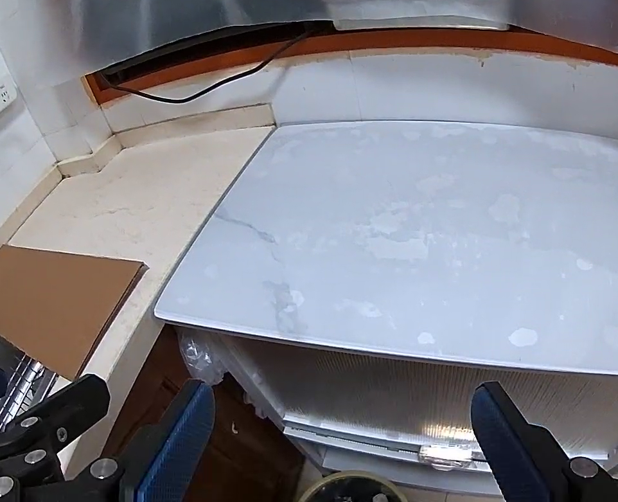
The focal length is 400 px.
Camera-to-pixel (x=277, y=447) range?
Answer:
0.78 m
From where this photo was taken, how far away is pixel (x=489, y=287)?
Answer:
0.34 m
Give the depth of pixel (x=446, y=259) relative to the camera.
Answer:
0.38 m
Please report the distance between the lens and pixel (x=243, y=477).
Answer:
0.66 m
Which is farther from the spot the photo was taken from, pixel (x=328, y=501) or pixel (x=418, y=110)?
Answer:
pixel (x=328, y=501)
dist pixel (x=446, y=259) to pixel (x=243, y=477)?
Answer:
0.57 m
